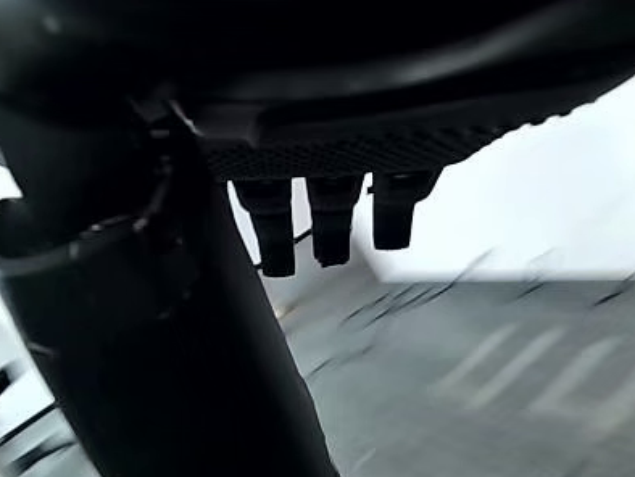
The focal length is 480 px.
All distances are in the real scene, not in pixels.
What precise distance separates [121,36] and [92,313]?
0.031 meters

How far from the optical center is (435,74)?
0.053m

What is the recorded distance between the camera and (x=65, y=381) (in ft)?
0.190

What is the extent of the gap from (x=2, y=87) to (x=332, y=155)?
4.1cm

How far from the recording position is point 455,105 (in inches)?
2.27

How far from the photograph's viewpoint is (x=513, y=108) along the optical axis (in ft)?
0.196

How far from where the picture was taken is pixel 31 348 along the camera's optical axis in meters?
0.056

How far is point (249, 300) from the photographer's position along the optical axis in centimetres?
6.9

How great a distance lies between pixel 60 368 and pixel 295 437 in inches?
1.41

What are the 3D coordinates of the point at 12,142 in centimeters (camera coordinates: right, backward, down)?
(-3.5, -5.4, -1.1)

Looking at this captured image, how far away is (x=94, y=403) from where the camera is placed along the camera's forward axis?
6.0 cm

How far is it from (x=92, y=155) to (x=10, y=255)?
0.052 ft

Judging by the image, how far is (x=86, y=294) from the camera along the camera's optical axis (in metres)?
0.056

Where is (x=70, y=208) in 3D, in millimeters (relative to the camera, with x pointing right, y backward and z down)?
(-30, -57, -4)

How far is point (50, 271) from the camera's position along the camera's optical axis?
2.12 inches

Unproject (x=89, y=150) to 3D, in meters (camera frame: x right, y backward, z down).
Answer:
(-0.027, -0.056, -0.010)
